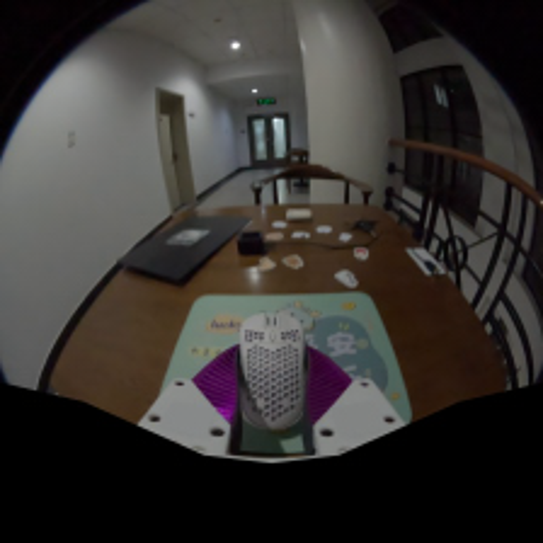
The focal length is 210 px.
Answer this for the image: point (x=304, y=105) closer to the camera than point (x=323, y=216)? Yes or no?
no
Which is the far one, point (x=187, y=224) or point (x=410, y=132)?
point (x=410, y=132)
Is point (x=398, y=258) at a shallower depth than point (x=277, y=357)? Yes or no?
no
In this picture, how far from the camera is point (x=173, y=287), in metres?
approximately 0.352 m
